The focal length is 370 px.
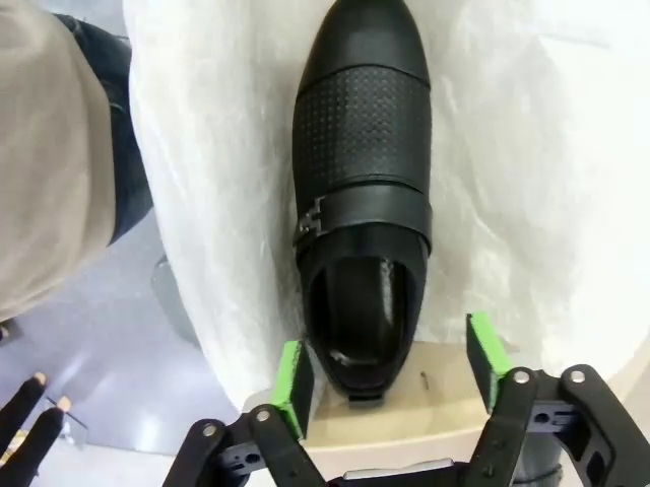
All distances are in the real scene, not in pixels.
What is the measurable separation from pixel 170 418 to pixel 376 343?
1.79m

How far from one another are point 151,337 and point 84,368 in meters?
0.56

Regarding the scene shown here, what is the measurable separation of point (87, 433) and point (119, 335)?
3.296 ft

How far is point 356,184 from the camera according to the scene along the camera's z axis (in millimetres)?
181

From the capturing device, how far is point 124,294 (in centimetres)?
135.0

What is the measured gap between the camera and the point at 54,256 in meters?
0.28

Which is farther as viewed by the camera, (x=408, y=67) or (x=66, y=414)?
(x=66, y=414)

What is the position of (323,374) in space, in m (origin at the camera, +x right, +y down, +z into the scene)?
(-0.002, 0.088, 0.248)

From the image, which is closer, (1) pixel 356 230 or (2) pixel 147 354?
(1) pixel 356 230

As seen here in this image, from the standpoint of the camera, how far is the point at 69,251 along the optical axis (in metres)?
0.30

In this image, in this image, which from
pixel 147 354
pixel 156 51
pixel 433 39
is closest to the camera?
pixel 156 51

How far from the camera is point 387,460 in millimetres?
206

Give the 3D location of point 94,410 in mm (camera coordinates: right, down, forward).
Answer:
(-1305, 909, 1647)

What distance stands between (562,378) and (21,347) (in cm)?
238.2

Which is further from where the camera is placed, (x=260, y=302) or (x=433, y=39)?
(x=433, y=39)

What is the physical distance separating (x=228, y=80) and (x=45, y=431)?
223.3 cm

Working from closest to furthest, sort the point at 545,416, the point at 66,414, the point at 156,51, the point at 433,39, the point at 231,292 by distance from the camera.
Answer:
the point at 545,416, the point at 156,51, the point at 231,292, the point at 433,39, the point at 66,414

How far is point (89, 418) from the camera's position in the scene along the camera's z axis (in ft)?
5.52

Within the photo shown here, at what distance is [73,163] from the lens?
0.897 feet

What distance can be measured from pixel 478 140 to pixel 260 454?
0.770 ft

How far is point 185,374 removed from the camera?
58.17 inches

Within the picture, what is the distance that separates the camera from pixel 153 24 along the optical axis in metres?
0.14

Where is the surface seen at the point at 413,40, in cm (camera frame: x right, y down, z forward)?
(5.2, -12.4, 19.0)
